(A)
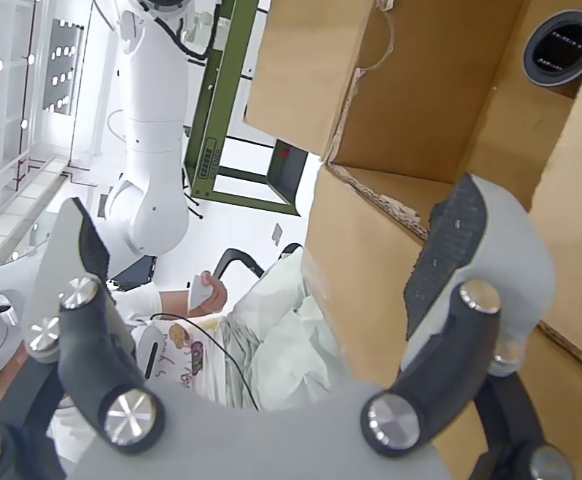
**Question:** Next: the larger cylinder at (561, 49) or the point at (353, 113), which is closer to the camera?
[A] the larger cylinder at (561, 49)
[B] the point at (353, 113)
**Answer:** [A]

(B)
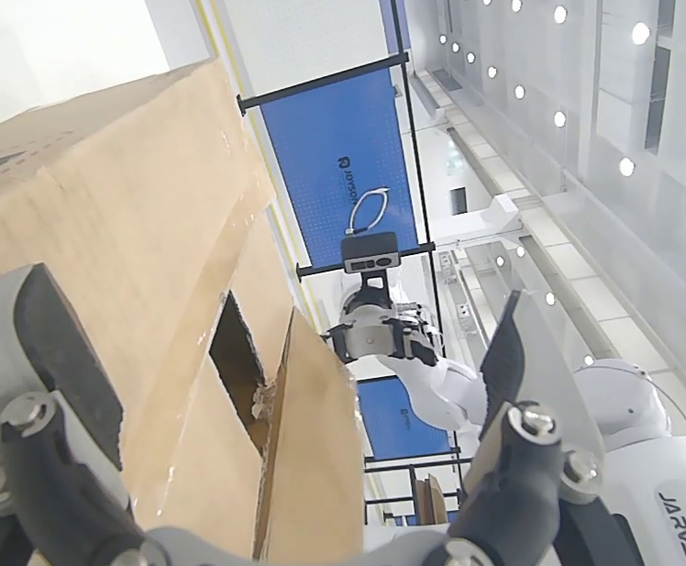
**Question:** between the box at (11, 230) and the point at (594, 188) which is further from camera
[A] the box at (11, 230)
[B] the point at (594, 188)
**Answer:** [B]

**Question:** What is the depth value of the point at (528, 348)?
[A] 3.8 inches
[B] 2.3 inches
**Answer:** [A]

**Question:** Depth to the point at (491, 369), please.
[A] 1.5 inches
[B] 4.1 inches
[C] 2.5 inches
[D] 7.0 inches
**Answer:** [B]

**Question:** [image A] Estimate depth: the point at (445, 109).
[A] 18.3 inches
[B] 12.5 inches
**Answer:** [B]

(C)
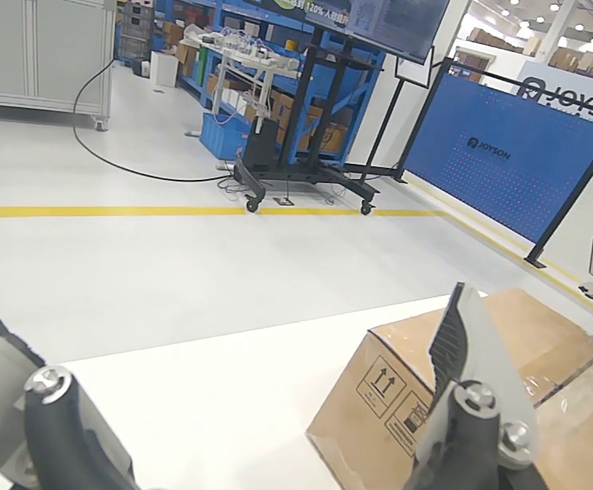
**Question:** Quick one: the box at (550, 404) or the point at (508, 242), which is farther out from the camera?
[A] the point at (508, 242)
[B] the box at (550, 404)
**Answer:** [A]

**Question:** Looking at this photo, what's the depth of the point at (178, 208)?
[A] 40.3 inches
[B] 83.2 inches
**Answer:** [B]

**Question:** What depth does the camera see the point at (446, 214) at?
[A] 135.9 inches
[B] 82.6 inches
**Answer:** [A]

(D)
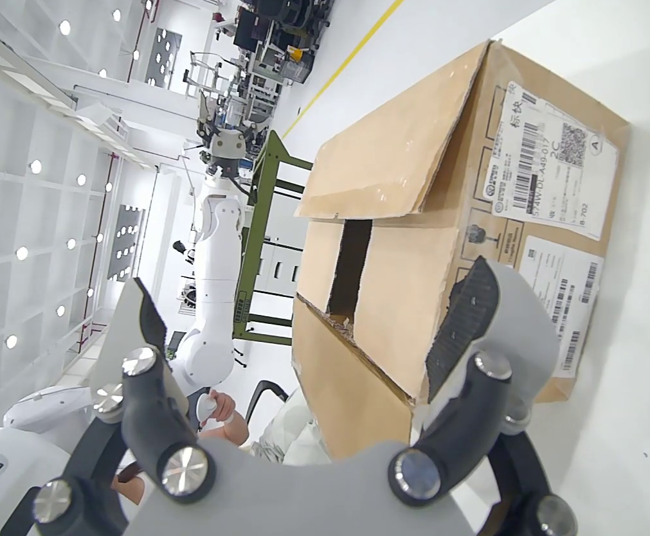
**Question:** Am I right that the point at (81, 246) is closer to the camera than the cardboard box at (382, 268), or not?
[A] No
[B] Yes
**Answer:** [A]

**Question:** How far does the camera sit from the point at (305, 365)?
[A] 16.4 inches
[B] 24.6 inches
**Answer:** [A]

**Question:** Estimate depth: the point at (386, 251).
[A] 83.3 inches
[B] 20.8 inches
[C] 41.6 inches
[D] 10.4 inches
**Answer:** [D]

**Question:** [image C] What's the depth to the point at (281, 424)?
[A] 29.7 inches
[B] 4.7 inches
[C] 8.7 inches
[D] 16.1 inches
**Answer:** [D]

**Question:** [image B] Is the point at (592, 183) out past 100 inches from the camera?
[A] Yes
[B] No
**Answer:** [A]

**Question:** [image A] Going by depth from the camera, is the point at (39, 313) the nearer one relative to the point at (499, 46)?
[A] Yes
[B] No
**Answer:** [A]

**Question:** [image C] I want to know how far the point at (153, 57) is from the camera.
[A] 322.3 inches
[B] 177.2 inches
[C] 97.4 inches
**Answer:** [B]

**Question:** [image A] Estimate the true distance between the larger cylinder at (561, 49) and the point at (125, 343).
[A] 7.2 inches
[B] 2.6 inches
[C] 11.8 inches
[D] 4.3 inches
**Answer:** [C]

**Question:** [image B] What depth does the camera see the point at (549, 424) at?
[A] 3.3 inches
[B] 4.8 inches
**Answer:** [A]

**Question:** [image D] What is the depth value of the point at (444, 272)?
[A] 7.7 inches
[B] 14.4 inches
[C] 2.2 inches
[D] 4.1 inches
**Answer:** [A]

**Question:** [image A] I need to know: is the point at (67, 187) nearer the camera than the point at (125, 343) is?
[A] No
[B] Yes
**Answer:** [A]

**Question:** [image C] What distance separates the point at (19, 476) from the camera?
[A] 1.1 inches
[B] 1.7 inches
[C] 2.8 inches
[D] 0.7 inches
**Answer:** [C]

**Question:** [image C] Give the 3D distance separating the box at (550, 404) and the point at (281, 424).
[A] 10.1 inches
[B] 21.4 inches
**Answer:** [A]

